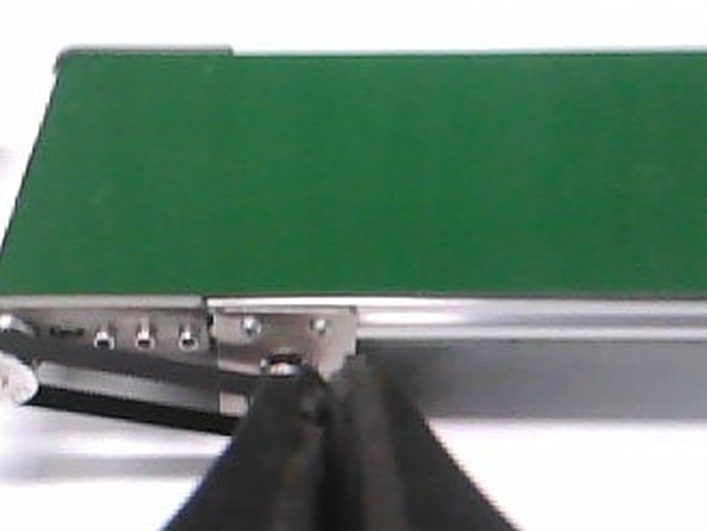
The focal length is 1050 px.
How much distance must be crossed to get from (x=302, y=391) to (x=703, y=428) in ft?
1.098

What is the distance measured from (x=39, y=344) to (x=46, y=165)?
0.300 ft

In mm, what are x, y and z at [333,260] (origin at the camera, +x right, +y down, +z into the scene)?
(-7, -2, 377)

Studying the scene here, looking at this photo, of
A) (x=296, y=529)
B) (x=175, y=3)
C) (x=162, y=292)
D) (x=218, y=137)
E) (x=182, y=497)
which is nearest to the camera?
(x=296, y=529)

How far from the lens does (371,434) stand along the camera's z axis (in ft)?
0.334

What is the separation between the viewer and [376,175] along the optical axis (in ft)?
1.343

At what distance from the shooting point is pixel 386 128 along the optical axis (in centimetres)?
42.9

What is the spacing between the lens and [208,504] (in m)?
0.088

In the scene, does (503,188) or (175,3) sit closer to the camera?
(503,188)

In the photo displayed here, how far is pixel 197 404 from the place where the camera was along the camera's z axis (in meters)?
0.373

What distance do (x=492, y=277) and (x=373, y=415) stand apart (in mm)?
270

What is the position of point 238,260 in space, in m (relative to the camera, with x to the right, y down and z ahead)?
(-0.041, -0.002, 0.376)

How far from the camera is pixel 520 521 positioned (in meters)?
0.387

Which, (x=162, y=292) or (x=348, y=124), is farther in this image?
(x=348, y=124)

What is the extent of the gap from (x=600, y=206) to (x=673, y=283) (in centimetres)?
4.3

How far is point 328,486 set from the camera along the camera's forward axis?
0.372 feet

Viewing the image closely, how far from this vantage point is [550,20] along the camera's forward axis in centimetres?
61.0

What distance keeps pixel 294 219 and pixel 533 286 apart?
0.297ft

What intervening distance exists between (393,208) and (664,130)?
0.121 m

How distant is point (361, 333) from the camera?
374mm

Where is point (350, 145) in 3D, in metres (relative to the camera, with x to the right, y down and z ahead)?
(-0.001, -0.048, 0.422)

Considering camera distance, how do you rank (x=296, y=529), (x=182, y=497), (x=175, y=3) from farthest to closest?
(x=175, y=3)
(x=182, y=497)
(x=296, y=529)
